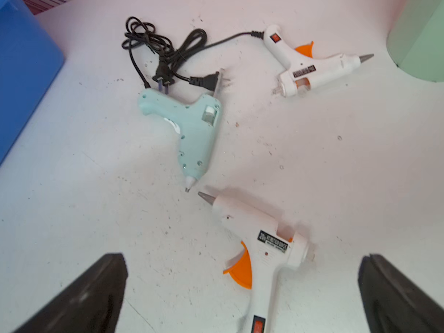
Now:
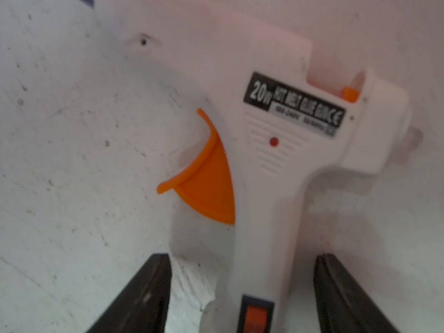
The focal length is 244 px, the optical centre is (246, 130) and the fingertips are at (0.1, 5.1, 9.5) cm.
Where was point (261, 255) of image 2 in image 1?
[261, 297]
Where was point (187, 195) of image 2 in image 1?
[232, 276]
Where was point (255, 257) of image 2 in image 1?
[259, 298]
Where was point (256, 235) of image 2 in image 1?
[259, 289]
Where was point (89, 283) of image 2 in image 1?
[179, 326]
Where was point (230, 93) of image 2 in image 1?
[253, 236]
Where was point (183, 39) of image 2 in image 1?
[239, 217]
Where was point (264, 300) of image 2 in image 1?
[262, 317]
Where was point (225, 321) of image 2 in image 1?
[246, 329]
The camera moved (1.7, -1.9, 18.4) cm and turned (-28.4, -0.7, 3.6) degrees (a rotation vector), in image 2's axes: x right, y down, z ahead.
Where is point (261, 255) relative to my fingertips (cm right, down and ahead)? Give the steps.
In image 1: (261, 297)
Lens distortion: small, but non-square pixels can throw off triangulation
Depth by eye ≈ 8.0 cm
Right of the camera ≈ 0.5 cm
Down from the camera ≈ 3.8 cm
Offset = (right, down, depth) - fingertips = (0.5, 3.8, 8.0) - (0.1, 5.1, 9.5) = (0.4, -1.3, -1.5) cm
Would the fingertips close on that exact spot? maybe
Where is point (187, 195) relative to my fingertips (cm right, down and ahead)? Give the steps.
In image 1: (232, 276)
Lens distortion: small
With the camera's turn undone = (232, 276) rotated by (28.4, 0.7, -3.6) degrees = (241, 141)
Disparity in x = 241 - 187 = 54 px
Pixels from centre = 241 - 246 = -5 px
Depth = (focal length × move right - pixels from centre × move ahead) / disparity = (244 × 1.7 - (-5) × 18.4) / 54 = (414.8 - (-92)) / 54 = 506.8 / 54 = 9.4 cm
Right of the camera ≈ -2.3 cm
Down from the camera ≈ 2.3 cm
Offset = (right, down, depth) - fingertips = (-2.3, 2.3, 9.4) - (0.1, 5.1, 9.5) = (-2.4, -2.8, -0.1) cm
Would the fingertips close on that exact spot? no
